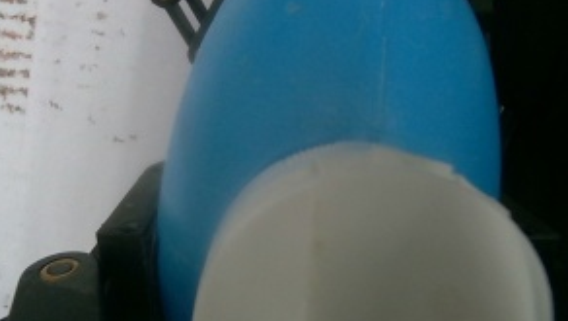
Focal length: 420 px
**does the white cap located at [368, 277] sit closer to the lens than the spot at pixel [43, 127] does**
yes

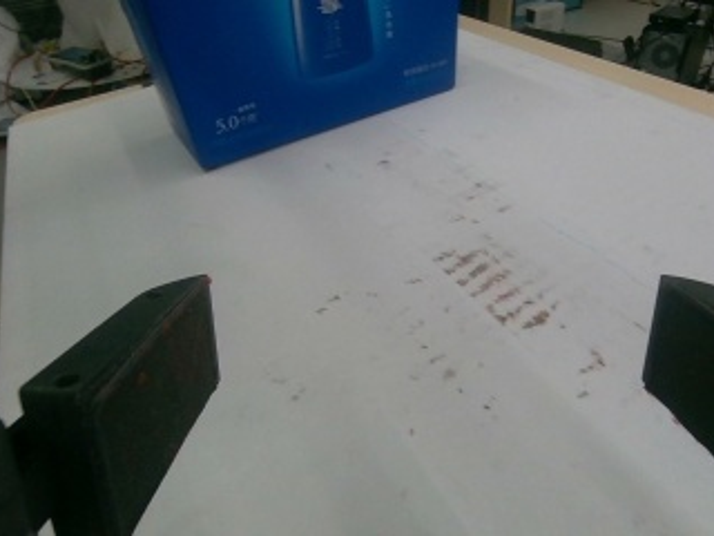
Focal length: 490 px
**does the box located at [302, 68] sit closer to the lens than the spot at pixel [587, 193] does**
no

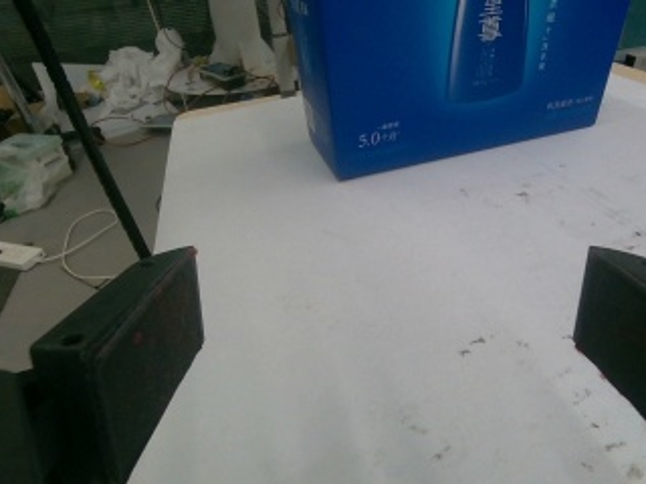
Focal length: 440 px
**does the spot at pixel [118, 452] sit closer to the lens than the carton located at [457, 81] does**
yes

